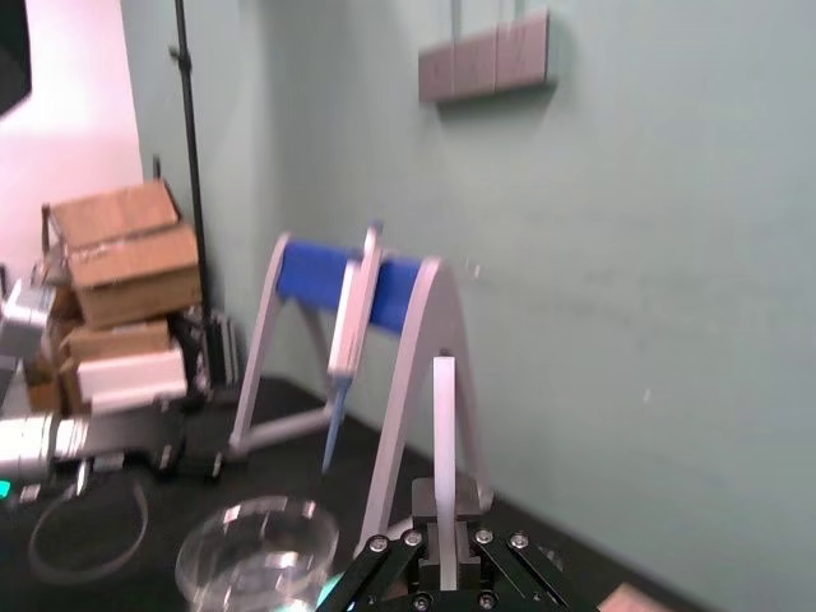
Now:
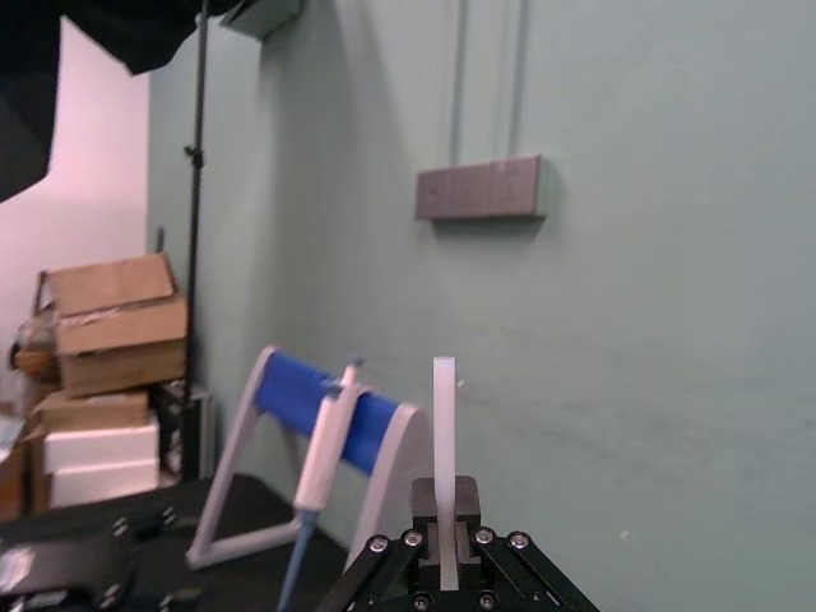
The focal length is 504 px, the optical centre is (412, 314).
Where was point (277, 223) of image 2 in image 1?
[275, 132]
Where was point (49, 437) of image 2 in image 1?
[80, 368]
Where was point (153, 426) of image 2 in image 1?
[177, 350]
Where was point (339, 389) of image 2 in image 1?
[361, 256]
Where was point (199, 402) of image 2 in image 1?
[219, 325]
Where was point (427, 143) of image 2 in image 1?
[426, 19]
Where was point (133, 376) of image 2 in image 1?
[151, 305]
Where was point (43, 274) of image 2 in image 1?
[46, 210]
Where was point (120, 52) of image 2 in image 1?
out of view
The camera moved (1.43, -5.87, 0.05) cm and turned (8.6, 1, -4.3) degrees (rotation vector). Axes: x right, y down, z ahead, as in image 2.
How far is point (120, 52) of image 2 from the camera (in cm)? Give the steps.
Match in image 1: out of view, so can't triangulate
Depth by eye ≈ 119.5 cm
